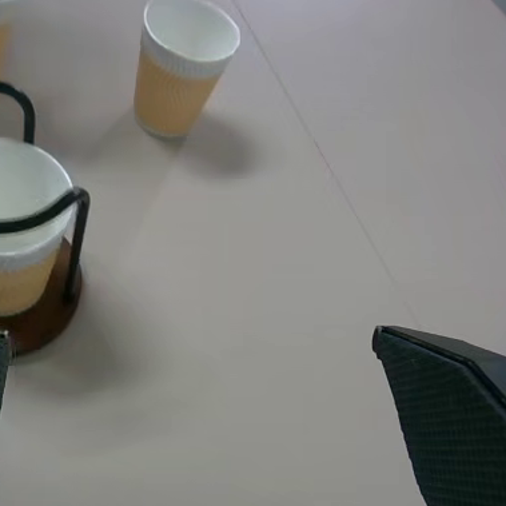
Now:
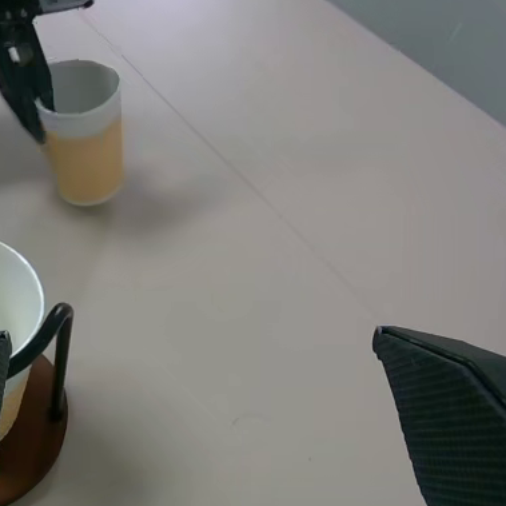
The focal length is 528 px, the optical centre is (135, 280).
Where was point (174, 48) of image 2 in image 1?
[292, 7]
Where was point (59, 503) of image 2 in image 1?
[53, 369]
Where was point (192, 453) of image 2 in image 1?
[181, 368]
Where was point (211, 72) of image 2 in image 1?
[322, 39]
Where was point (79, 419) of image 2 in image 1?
[89, 309]
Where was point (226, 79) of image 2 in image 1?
[335, 49]
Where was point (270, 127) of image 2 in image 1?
[363, 106]
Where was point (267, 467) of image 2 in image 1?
[244, 401]
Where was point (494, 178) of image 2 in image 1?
out of view
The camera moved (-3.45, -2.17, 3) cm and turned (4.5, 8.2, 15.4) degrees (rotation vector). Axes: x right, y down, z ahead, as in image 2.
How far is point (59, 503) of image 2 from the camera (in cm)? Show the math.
Same point in image 1: (53, 369)
Lens distortion: small
With the camera's turn undone = (53, 369) rotated by (-4.5, -8.2, -15.4) degrees = (6, 445)
Parallax in y = 445 − 503 = -58 px
Pixels from centre = 445 − 280 = 165 px
Depth = (focal length × move down − pixels from centre × move ahead) ÷ parallax = (528 × (-2.17) − 165 × 3) ÷ (-58) = (-1145.76 − 495) ÷ (-58) = -1640.76 ÷ (-58) = 28.3 cm
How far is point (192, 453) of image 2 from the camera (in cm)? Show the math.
Same point in image 1: (181, 368)
Lens distortion: small
With the camera's turn undone = (181, 368) rotated by (-4.5, -8.2, -15.4) degrees = (134, 405)
Parallax in x = 134 − 192 = -58 px
Pixels from centre = 134 − 135 = -1 px
Depth = (focal length × move right − pixels from centre × move ahead) ÷ parallax = (528 × (-3.45) − (-1) × 3) ÷ (-58) = (-1821.6 − (-3)) ÷ (-58) = -1818.6 ÷ (-58) = 31.4 cm
